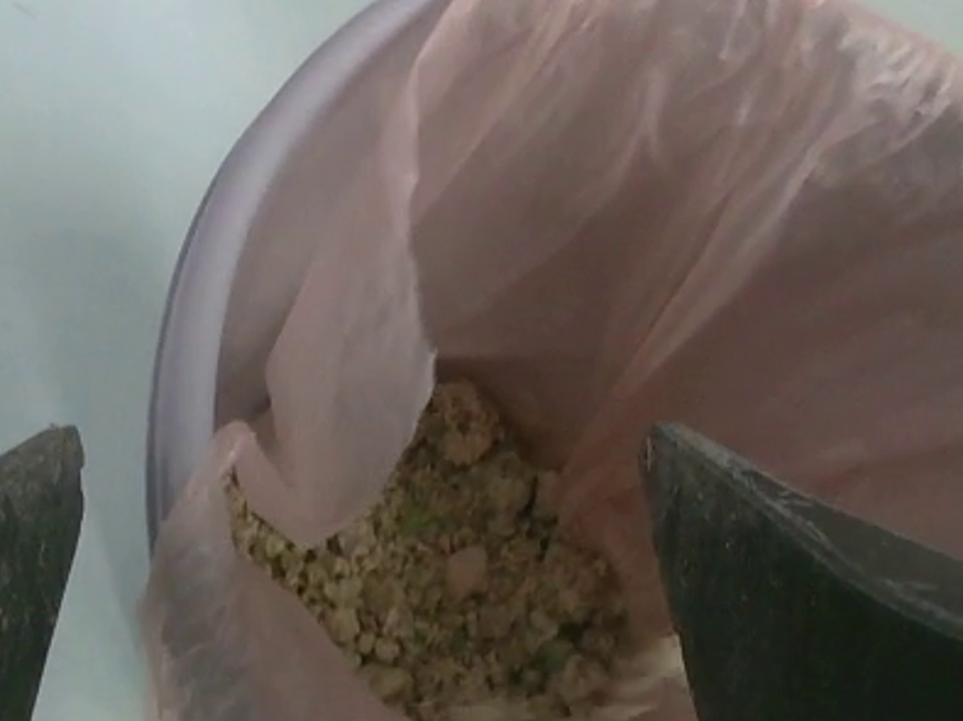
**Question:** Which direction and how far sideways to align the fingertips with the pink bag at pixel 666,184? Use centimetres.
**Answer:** 7.6cm right.

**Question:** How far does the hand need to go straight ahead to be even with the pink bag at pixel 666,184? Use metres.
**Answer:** Roughly 0.097m.

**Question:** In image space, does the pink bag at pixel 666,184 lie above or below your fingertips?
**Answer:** Above.

